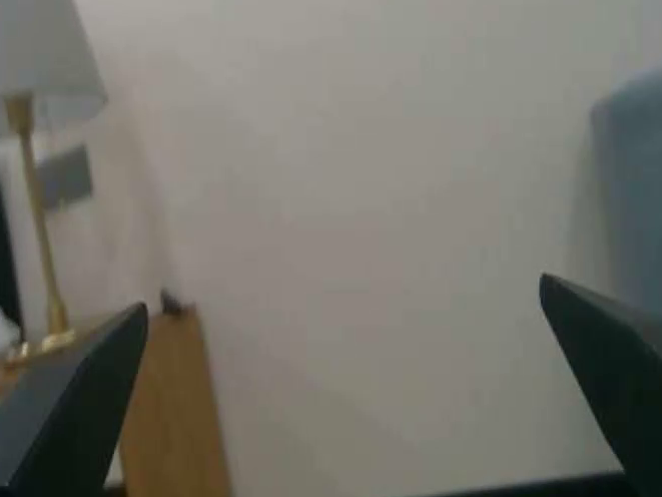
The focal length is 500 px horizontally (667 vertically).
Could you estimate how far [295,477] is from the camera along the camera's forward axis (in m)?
1.086

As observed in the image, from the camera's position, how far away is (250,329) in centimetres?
108.1

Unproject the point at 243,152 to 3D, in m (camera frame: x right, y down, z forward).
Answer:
(-0.189, -0.154, 1.054)

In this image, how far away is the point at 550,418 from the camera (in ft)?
3.194

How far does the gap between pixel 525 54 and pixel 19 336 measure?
123.7 centimetres

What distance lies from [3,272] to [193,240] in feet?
1.654

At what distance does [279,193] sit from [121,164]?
1.269ft

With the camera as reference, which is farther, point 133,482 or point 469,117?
point 469,117

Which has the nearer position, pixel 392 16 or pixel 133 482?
pixel 133 482

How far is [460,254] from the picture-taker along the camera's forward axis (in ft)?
3.219

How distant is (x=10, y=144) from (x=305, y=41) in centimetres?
76.6

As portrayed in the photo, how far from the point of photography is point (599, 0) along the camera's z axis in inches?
35.26

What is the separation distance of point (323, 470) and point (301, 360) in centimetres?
18.8

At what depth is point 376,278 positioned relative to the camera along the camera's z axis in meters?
1.018

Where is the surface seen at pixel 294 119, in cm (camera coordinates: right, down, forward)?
(-7.6, -20.1, 102.6)

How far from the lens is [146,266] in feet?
3.675

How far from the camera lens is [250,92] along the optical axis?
1.041 metres

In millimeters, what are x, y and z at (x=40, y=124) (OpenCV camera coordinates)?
(-601, -192, 984)

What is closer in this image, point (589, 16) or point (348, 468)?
point (589, 16)

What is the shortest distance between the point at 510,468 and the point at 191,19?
964mm

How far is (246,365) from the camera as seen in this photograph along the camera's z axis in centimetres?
108.8
